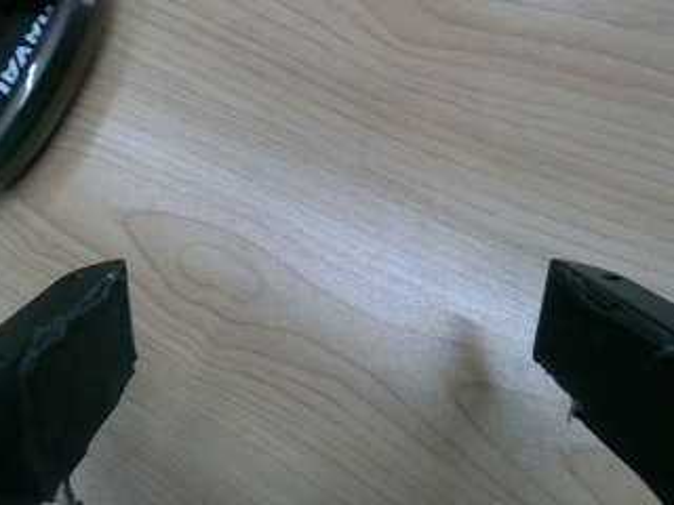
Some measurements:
Prompt: What distance separates pixel (243,301) from the camera?
(A) 121 millimetres
(B) 86 millimetres
(C) 61 millimetres
(D) 43 millimetres
Response: A

Prompt: At what distance from the camera does pixel (333,221) appear?
(A) 274 millimetres
(B) 29 millimetres
(C) 61 millimetres
(D) 130 millimetres
Response: D

Prompt: distance from camera to pixel (405,293)?
(A) 34 millimetres
(B) 125 millimetres
(C) 65 millimetres
Response: B

Prompt: 250 millimetres — is pixel (582,22) closer than that to the camera?
(A) No
(B) Yes
Response: B

